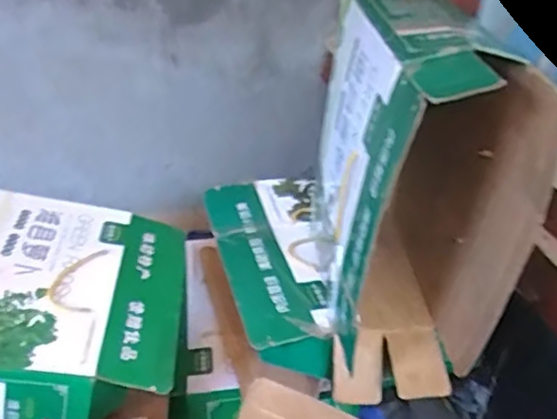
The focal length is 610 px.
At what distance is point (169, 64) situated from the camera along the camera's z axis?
4.022 ft

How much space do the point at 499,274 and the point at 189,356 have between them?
1.587 feet

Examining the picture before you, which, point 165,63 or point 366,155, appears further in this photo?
point 165,63

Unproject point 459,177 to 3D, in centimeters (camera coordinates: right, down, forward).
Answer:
(21.9, -3.9, 73.7)

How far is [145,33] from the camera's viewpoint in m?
1.169

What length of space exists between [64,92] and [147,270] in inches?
19.98

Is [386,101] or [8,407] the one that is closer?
[386,101]

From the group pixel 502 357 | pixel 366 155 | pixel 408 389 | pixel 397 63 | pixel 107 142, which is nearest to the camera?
pixel 397 63

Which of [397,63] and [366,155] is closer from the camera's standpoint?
[397,63]

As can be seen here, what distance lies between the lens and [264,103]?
52.31 inches

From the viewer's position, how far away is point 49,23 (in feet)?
3.652

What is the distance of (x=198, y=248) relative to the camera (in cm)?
109.7

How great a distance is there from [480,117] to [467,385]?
1.526 feet

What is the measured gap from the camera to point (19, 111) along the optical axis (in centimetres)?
119.3

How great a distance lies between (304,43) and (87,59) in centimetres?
43.7

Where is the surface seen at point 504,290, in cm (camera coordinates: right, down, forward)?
(23.4, 8.4, 62.8)

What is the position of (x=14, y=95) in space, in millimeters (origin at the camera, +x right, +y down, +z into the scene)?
(-510, -221, 1169)

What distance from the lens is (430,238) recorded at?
811 millimetres

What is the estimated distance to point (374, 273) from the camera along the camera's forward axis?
2.861 feet

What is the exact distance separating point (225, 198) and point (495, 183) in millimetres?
456

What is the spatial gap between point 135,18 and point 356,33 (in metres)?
0.591

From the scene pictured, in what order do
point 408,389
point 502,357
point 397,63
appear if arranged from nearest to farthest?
1. point 397,63
2. point 408,389
3. point 502,357

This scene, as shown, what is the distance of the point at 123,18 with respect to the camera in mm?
1140
